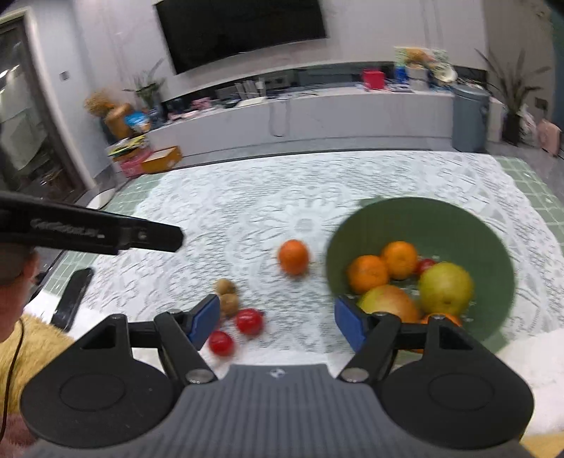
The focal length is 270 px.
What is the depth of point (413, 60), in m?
1.306
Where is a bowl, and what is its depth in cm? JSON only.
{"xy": [441, 218], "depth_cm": 27.0}
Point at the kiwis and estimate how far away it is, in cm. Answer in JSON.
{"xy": [229, 298], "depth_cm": 30.8}
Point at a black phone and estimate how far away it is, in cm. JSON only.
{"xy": [72, 298], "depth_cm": 38.7}
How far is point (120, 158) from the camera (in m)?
1.984
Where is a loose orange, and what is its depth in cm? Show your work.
Location: (293, 256)
Endpoints: (291, 277), (295, 239)
Size in the image = √((295 - 291)² + (277 - 239)²) = 38 px
Real size ≈ 4.7 cm
Depth = focal length × real size / size in the image = 270 × 4.7 / 38 = 33.4 cm
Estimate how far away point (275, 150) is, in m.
1.706
